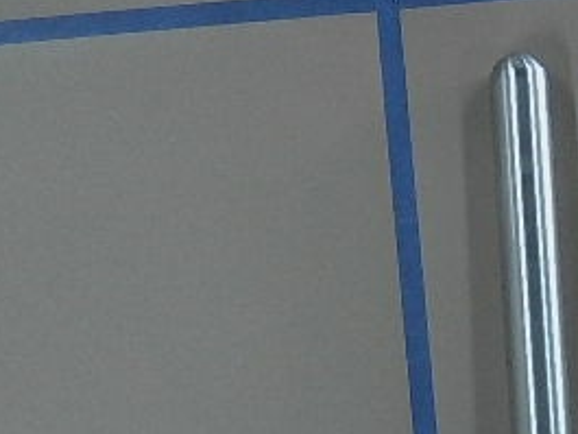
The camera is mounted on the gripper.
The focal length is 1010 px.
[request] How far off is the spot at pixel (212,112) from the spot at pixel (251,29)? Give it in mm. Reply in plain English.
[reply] Somewhere around 38 millimetres.
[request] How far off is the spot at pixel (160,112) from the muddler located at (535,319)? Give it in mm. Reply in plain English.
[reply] Somewhere around 177 millimetres.
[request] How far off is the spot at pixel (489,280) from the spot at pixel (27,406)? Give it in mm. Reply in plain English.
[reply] Somewhere around 198 millimetres.
